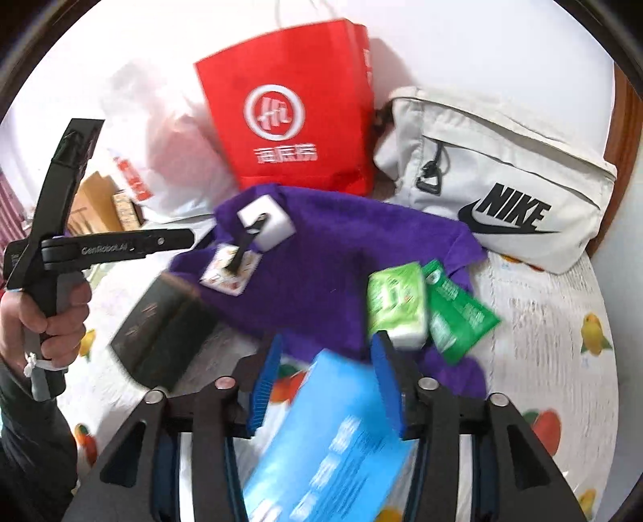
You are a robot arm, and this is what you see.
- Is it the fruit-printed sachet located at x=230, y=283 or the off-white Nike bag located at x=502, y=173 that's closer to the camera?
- The off-white Nike bag.
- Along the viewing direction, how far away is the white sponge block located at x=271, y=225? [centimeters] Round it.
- 31 cm.
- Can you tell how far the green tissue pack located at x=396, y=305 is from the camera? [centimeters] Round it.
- 21 cm.
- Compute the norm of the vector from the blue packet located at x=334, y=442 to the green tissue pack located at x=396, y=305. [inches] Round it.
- 5 in.
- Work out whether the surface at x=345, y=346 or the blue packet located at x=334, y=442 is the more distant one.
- The surface at x=345, y=346.
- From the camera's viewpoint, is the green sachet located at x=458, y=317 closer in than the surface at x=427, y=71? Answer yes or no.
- Yes.
